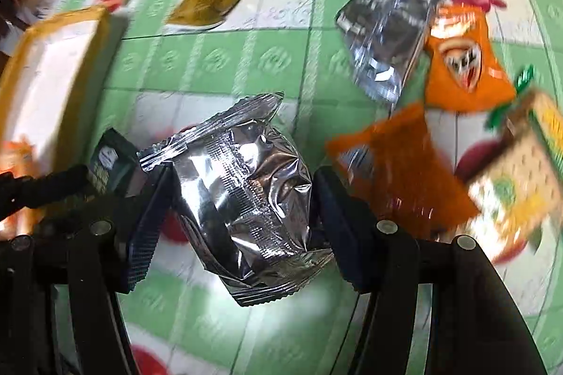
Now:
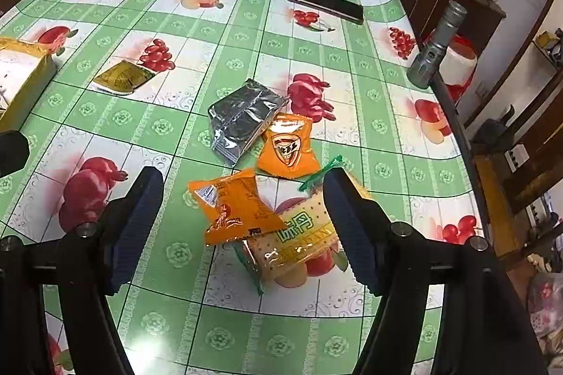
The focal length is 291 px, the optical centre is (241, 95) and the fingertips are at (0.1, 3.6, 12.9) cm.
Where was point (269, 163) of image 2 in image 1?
[441, 91]
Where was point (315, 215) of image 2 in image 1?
[519, 179]
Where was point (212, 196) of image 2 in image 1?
[367, 163]
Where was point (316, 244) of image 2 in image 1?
[521, 226]
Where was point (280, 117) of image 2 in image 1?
[442, 12]
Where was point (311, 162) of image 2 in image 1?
[499, 80]
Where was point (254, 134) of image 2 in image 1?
[417, 47]
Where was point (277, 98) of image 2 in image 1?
out of view
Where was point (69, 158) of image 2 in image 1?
[157, 135]
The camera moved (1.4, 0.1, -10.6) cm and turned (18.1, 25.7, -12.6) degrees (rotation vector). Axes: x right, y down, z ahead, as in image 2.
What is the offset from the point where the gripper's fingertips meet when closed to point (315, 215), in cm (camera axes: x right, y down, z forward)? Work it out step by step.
Match in image 1: (519, 179)
Lens distortion: too large to triangulate
Depth ≈ 22.1 cm
Right of the camera ≈ 6.1 cm
Down from the camera ≈ 9.9 cm
From the fingertips = (right, down, depth) − fingertips = (6.1, 9.9, 22.1) − (0.1, 3.6, 12.9) = (6.0, 6.3, 9.2) cm
Between the fingers? no
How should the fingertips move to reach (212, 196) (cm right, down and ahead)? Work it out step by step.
Match in image 1: (367, 163)
Lens distortion: large, but it has little effect on this depth
Corrected for the turn = (367, 163) rotated by (-18.1, -25.7, 12.6) degrees = (207, 276)
Parallax in y = 276 − 196 = 80 px
Pixels from centre = 276 − 95 = 181 px
Depth = (focal length × move down − pixels from centre × move ahead) ÷ parallax = (291 × 0.1 − 181 × (-10.6)) ÷ 80 = (29.1 − (-1918.6)) ÷ 80 = 1947.7 ÷ 80 = 24.3 cm
Right of the camera ≈ -2.6 cm
Down from the camera ≈ 8.9 cm
From the fingertips = (right, down, depth) − fingertips = (-2.6, 8.9, 24.3) − (0.1, 3.6, 12.9) = (-2.7, 5.3, 11.4) cm
Between the fingers? no
